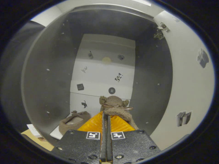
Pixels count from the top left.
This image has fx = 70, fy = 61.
The distance from the camera to the surface at (97,63) comes out to 39.7 cm.
The surface at (99,69) lies at a distance from the surface at (127,90) of about 20.6 cm.
The actual distance between the surface at (54,78) and the surface at (147,61) is close to 37.9 cm.
As for the surface at (127,90) and the open shoe cabinet seen at (48,75), the farther away is the surface at (127,90).
Of the two, the surface at (99,69) and the surface at (54,78), the farther is the surface at (99,69).
Measured from the camera, the surface at (146,80) is 28.5 cm away.
